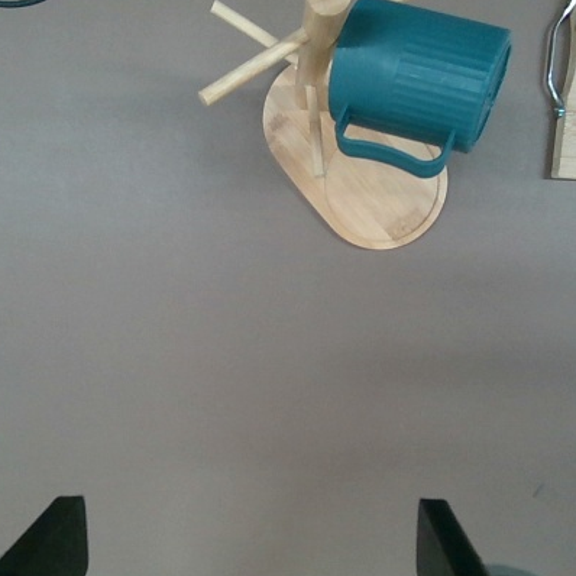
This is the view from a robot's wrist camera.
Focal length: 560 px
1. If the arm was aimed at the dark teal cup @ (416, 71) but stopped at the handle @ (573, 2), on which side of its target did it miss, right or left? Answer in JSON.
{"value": "right"}
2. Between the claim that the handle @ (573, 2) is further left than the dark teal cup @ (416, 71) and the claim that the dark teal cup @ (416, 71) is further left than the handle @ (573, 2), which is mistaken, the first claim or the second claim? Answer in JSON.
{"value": "the first claim"}
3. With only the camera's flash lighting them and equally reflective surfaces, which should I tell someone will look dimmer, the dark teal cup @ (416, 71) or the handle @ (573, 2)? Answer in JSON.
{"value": "the handle"}
